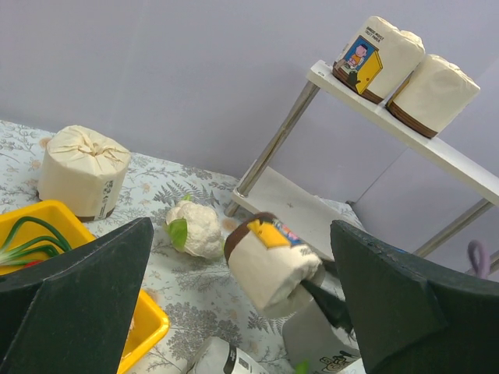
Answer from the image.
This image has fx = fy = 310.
Input: From the fingertips, how far forward (along the gripper axis) is the yellow tray at pixel column 151, row 327?
Output: 28 mm
Input: Is the gripper currently to the right of the yellow tray at pixel column 151, row 327, so that it must move left? (Y/N)
Output: Y
